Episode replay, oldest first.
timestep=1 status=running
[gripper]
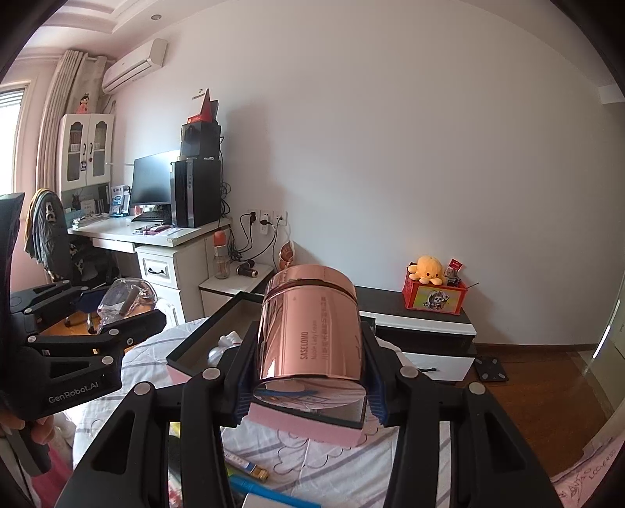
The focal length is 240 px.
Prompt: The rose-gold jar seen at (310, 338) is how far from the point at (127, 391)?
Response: approx. 1.2 ft

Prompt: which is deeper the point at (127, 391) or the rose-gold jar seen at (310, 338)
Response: the point at (127, 391)

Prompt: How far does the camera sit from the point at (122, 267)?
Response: approx. 6.4 ft

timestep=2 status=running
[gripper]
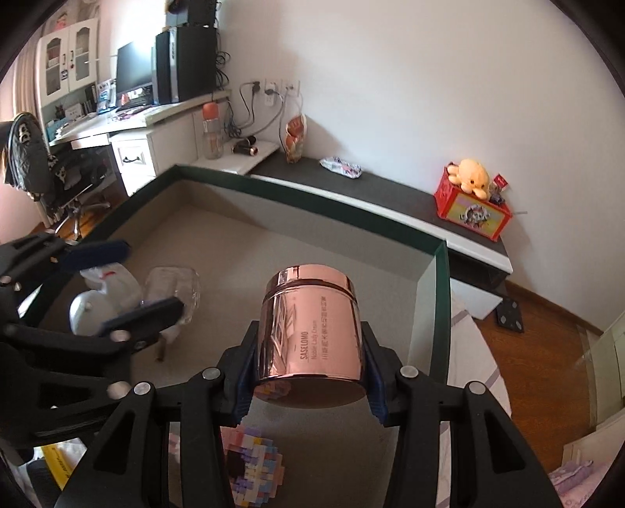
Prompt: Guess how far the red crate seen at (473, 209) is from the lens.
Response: approx. 2.6 ft

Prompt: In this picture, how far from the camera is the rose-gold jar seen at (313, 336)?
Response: approx. 0.3 ft

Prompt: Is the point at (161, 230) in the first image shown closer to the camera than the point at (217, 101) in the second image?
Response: no

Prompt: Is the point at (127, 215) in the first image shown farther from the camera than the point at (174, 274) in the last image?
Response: yes

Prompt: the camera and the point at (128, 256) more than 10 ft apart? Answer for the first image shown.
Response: no

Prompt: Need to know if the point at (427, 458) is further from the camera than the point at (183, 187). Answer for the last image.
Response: no

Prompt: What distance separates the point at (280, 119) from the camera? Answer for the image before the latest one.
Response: approx. 3.9 ft

